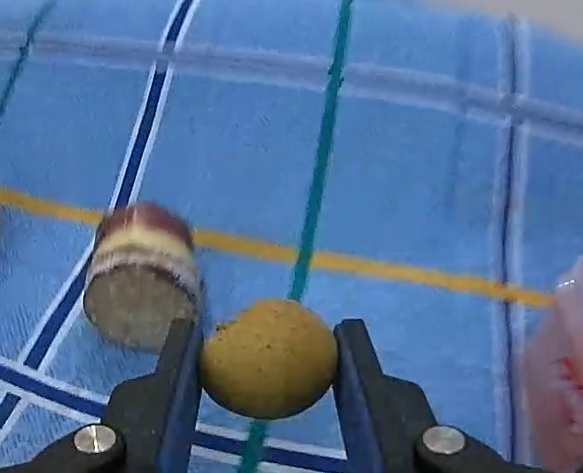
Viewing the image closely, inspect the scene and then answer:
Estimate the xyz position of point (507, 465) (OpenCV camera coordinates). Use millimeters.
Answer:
(33, 35, 74)

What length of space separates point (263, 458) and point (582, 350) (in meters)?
0.10

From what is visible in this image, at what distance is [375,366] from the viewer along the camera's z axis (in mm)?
103

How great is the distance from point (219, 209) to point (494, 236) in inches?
4.34

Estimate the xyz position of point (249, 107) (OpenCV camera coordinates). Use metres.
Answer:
(-0.017, -0.054, 0.225)

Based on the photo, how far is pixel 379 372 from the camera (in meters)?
0.10

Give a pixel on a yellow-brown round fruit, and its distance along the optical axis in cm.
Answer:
(268, 359), 10.6 cm

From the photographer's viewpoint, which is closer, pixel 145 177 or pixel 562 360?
pixel 562 360

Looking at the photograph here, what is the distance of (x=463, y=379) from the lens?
167 millimetres

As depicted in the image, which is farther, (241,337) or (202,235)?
(202,235)

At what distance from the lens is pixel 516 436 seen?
0.15 m

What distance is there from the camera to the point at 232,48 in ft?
0.76

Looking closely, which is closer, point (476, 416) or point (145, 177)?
point (476, 416)

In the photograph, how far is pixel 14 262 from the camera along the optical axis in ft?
0.63

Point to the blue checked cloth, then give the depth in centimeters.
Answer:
(435, 162), 21.5 centimeters

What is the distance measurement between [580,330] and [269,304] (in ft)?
0.31

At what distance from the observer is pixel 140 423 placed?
85 millimetres

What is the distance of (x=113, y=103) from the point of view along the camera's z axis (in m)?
0.23

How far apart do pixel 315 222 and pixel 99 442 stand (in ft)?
0.47
